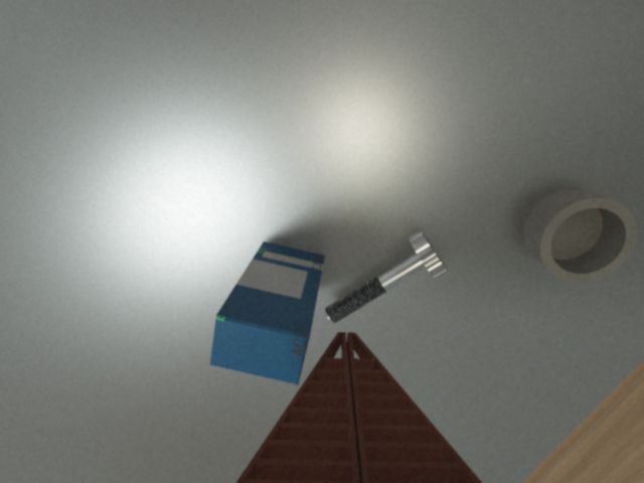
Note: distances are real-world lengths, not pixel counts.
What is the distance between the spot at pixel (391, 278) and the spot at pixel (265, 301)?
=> ~7 cm
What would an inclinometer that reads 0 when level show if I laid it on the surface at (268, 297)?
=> ~90°
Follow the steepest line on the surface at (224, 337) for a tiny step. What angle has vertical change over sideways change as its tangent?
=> ~0°
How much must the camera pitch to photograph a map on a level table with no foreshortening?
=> ~21°
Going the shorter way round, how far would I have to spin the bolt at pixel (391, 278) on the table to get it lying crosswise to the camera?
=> ~37°
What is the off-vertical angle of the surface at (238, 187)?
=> ~90°
